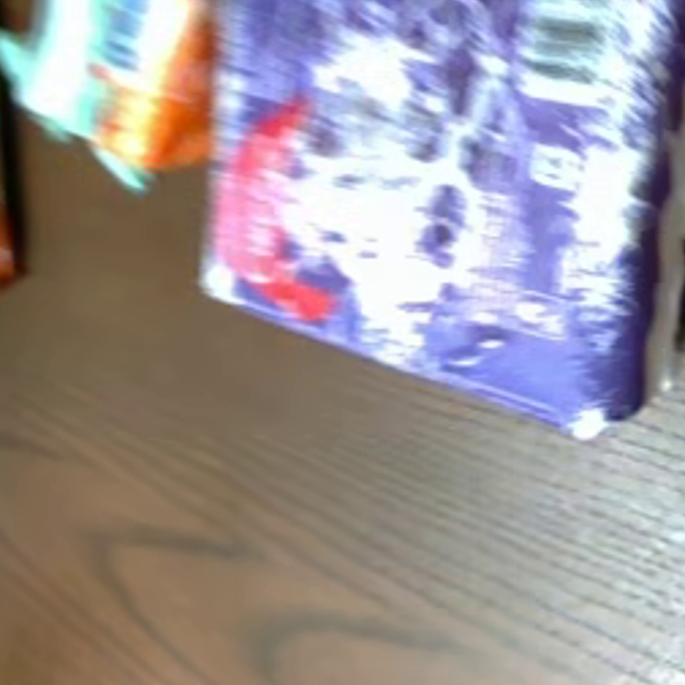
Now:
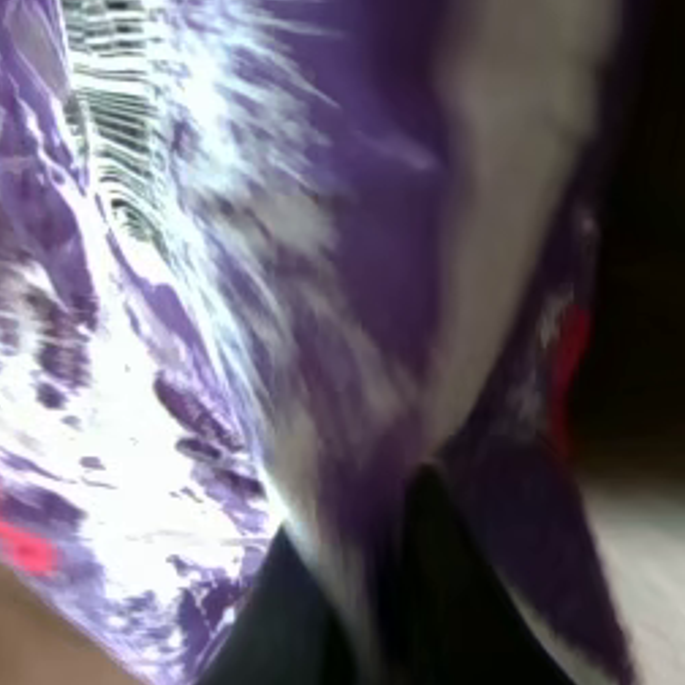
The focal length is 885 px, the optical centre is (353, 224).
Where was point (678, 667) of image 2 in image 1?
out of view
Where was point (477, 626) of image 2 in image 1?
on the gripper
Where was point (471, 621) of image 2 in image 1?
on the gripper
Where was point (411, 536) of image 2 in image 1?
on the gripper
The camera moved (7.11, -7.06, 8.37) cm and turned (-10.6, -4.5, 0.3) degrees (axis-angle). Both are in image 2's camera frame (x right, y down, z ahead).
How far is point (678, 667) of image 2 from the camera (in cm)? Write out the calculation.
In image 1: out of view, so can't triangulate
Estimated depth ≈ 13.2 cm
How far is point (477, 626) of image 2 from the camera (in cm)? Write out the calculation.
In image 1: it moves with the camera, so can't triangulate
Estimated depth ≈ 6.6 cm
